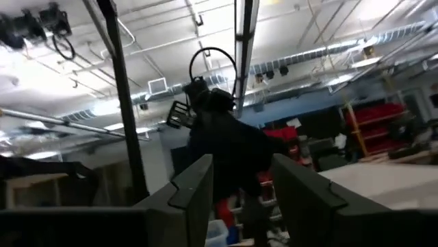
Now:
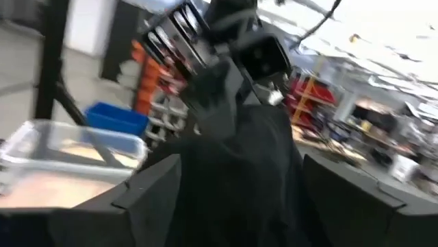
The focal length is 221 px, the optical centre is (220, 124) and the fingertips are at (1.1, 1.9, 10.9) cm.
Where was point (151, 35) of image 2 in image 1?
[170, 120]
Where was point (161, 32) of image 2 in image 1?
[174, 117]
